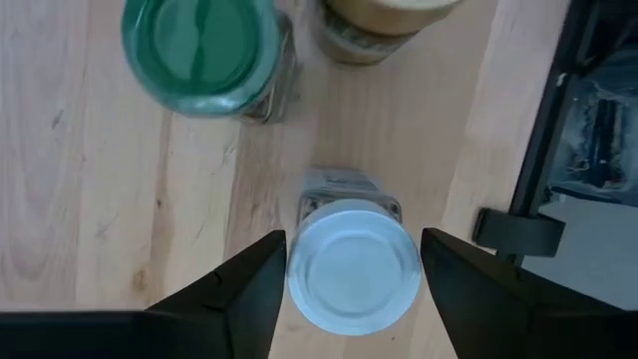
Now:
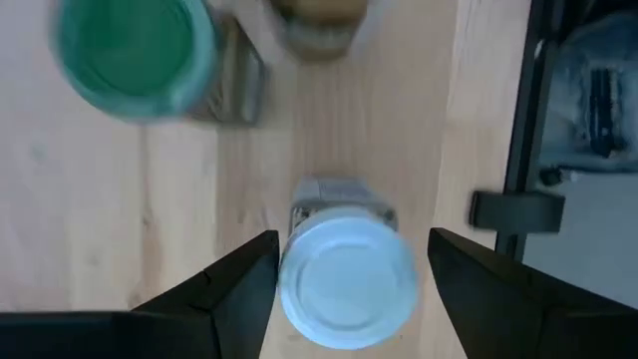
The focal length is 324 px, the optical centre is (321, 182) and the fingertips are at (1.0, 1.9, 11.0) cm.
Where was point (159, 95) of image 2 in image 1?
[215, 95]
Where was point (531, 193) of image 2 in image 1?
[534, 216]
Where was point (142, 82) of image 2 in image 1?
[200, 79]
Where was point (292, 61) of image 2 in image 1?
[322, 58]
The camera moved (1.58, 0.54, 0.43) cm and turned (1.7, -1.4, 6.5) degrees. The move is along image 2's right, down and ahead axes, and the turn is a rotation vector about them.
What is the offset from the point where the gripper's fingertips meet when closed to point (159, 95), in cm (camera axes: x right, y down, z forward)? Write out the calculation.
Same point in image 1: (215, 95)
Lens distortion: small
Corrected for the turn = (215, 95) rotated by (-1.7, 1.4, -6.5) degrees = (216, 118)
Shift in x = 216 - 159 = 57 px
Pixels from centre = 216 - 321 = -105 px
Depth = (focal length * move right - pixels from centre * move ahead) / shift = (324 * 1.58 - (-105) * 0.43) / 57 = (511.92 - (-45.15)) / 57 = 557.07 / 57 = 9.8 cm
Right of the camera = (x - centre x) * depth / focal length = (159 - 321) * 9.8 / 324 = -4.9 cm
Down from the camera = (y - centre y) * depth / focal length = (95 - 182) * 9.8 / 324 = -2.6 cm
Offset = (right, down, depth) - fingertips = (-4.9, -2.6, 9.8) - (1.0, 1.9, 11.0) = (-5.9, -4.5, -1.2) cm
Between the fingers? no
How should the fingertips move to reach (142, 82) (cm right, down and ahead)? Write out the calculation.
Same point in image 1: (200, 79)
Lens distortion: small
Corrected for the turn = (200, 79) rotated by (-1.7, 1.4, -6.5) degrees = (200, 104)
Shift in x = 200 - 142 = 58 px
Pixels from centre = 200 - 321 = -121 px
Depth = (focal length * move right - pixels from centre * move ahead) / shift = (324 * 1.58 - (-121) * 0.43) / 58 = (511.92 - (-52.03)) / 58 = 563.95 / 58 = 9.7 cm
Right of the camera = (x - centre x) * depth / focal length = (142 - 321) * 9.7 / 324 = -5.4 cm
Down from the camera = (y - centre y) * depth / focal length = (82 - 182) * 9.7 / 324 = -3.0 cm
Offset = (right, down, depth) - fingertips = (-5.4, -3.0, 9.7) - (1.0, 1.9, 11.0) = (-6.4, -4.9, -1.3) cm
Between the fingers? no
